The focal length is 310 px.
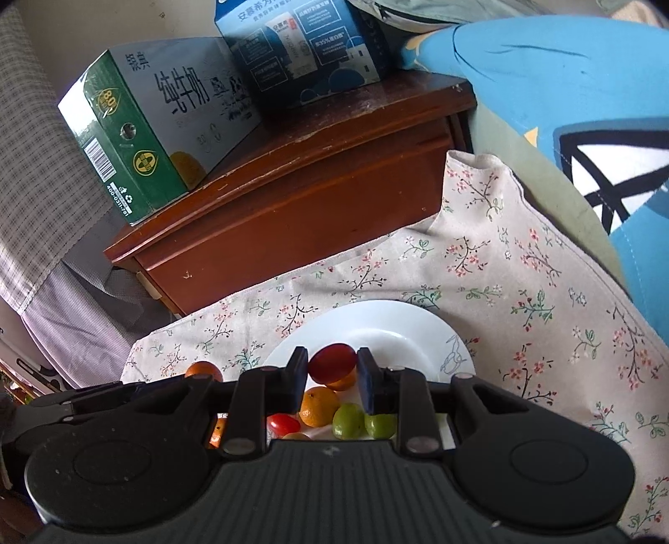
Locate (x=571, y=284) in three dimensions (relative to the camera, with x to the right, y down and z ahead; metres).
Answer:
(0.175, 0.002, 0.176)

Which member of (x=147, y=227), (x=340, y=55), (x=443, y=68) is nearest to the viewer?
(x=443, y=68)

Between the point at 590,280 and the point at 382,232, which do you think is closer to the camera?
the point at 590,280

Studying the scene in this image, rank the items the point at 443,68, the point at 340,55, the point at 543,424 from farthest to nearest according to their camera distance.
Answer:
the point at 340,55
the point at 443,68
the point at 543,424

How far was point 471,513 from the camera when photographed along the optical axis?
0.037 metres

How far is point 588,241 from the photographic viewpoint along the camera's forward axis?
14.7 centimetres

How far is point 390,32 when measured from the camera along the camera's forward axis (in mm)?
385

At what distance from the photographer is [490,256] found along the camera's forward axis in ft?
0.955

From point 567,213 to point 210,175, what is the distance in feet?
1.154

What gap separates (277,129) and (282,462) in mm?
407

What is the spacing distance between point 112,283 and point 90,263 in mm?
63

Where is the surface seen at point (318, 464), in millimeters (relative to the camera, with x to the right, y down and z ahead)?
(-2, 35, 52)

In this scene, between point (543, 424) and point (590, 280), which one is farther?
point (590, 280)

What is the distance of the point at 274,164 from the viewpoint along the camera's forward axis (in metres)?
0.290

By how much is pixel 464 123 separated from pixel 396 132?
8.3 centimetres

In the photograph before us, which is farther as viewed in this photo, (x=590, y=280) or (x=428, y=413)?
(x=590, y=280)

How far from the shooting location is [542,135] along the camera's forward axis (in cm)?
15.9

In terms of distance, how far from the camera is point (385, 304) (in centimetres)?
29.6

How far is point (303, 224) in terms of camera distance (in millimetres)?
356

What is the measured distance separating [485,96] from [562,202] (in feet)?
0.403

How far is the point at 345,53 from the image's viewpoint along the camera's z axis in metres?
0.381

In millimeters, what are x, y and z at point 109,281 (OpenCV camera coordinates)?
(-447, 0, 516)

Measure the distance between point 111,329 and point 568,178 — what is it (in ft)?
2.372
